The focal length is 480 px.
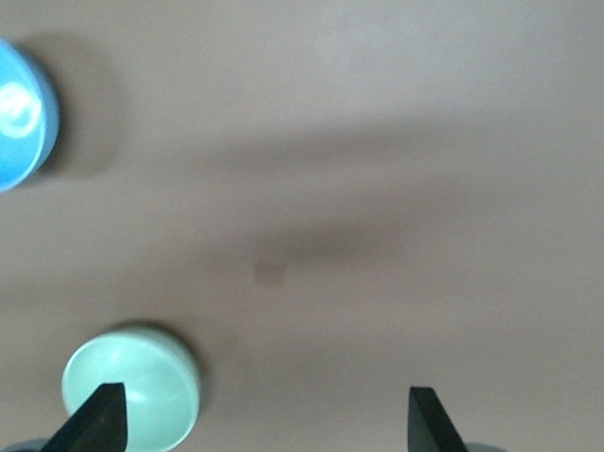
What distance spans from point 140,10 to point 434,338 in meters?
0.404

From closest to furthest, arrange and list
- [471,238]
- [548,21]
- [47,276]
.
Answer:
1. [548,21]
2. [471,238]
3. [47,276]

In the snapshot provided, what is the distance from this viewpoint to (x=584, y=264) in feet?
1.409

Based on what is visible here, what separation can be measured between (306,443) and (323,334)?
136 mm

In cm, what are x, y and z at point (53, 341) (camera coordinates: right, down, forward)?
(-27.1, 12.6, 52.2)

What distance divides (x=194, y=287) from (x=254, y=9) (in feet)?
0.876

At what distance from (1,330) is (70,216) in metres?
0.168

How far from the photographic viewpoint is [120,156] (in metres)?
0.451

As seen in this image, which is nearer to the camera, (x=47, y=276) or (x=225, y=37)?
(x=225, y=37)

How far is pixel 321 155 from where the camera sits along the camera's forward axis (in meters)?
0.428

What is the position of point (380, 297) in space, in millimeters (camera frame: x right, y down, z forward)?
(75, 69, 462)

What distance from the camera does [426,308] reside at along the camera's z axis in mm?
460

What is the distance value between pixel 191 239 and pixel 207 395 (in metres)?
0.178

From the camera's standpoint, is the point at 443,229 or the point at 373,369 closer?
the point at 443,229

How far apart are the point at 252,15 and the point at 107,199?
22.1 cm

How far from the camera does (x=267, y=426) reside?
0.523 metres

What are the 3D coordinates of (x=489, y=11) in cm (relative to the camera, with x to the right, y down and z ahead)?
(15.0, -17.2, 37.9)

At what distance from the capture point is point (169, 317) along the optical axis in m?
0.496

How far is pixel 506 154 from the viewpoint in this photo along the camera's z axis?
1.343 ft

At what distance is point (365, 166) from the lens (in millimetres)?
427

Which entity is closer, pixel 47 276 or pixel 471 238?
pixel 471 238

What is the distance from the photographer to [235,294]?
479mm

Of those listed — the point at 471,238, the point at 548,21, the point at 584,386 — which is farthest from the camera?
the point at 584,386
